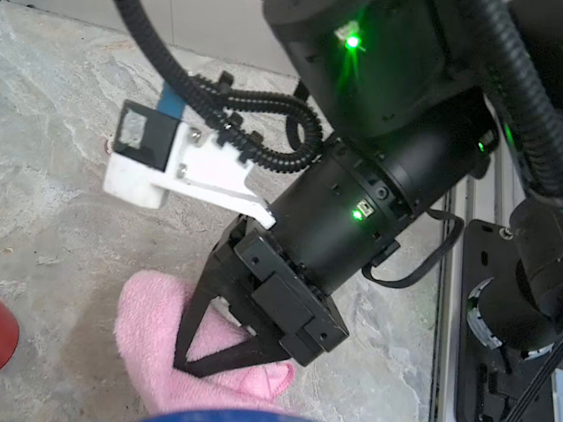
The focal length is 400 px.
> What's the as-the-crow-flies distance from the surface at (226, 343) to the surface at (285, 293) (millimetres)? Digits only.
61
> How far from the surface at (242, 366) is the surface at (234, 144) (millimetres)? Digits only.
113
> Depth-wise, the surface at (242, 366) or the surface at (43, 319): which comes first?
surface at (242, 366)
> i need the depth for the surface at (285, 293)
(in millimetres) Digits only.
183
> How far does the surface at (327, 363) lie from the point of view of this shot (millimetres)? Digits only.
335
